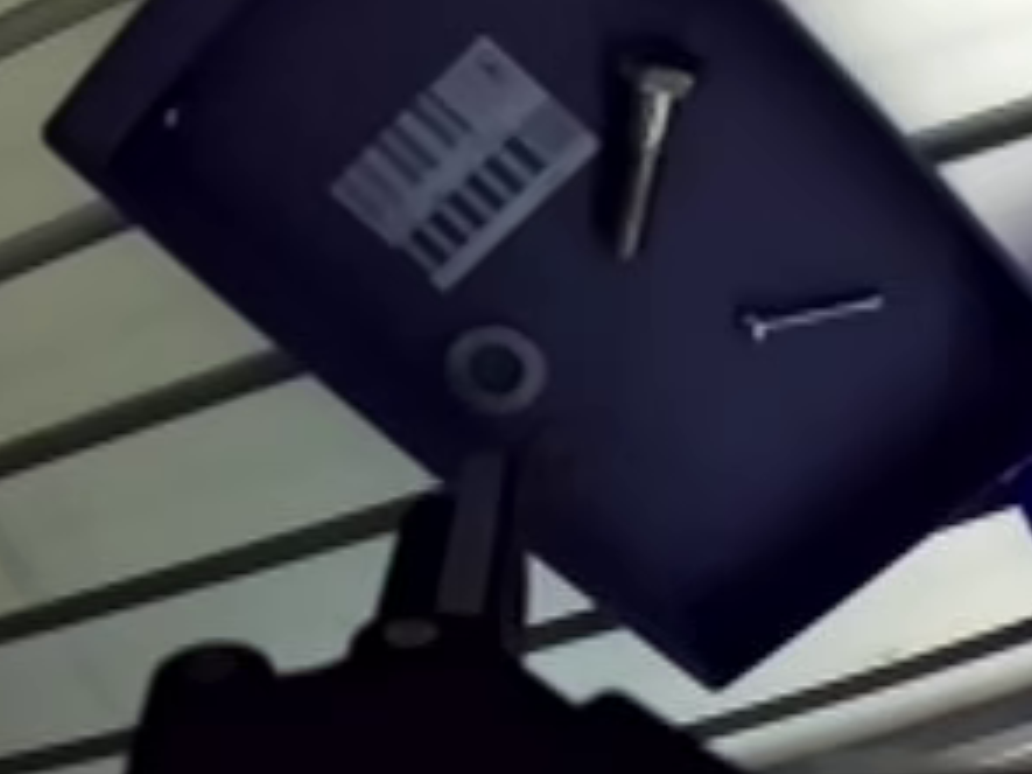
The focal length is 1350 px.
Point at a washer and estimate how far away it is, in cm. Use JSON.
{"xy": [502, 369], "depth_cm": 31.3}
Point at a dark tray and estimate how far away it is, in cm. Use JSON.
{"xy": [718, 520], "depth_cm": 33.4}
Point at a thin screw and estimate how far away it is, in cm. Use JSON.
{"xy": [813, 316], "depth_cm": 30.6}
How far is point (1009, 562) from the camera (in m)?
0.35
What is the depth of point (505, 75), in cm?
28.3
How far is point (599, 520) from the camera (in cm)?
33.2
